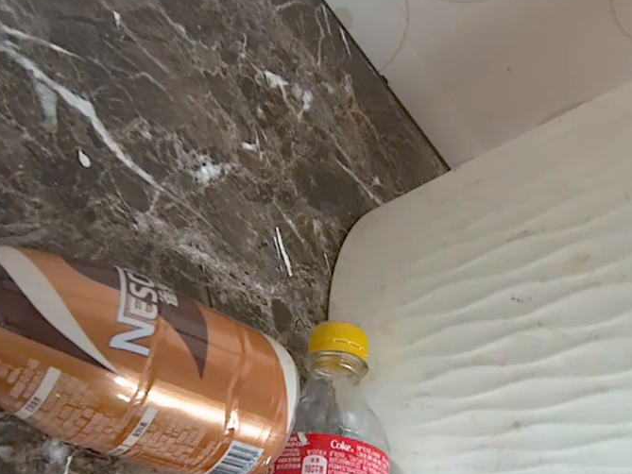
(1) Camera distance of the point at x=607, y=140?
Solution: About 291 millimeters.
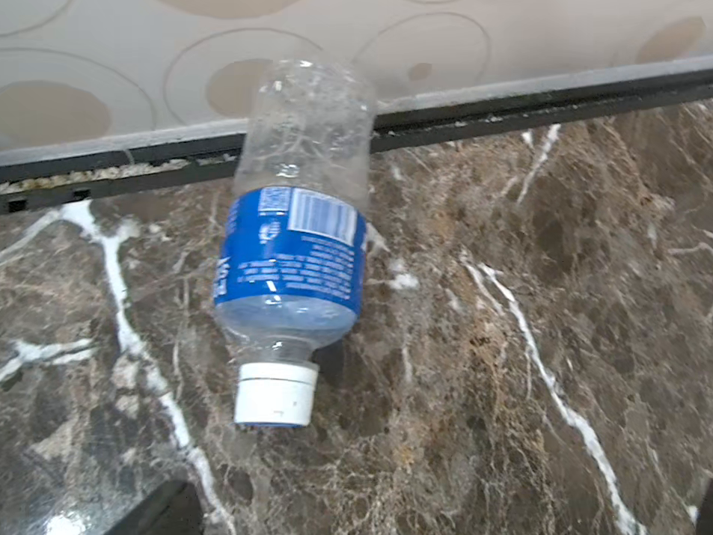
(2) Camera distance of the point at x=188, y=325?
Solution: About 265 millimeters.
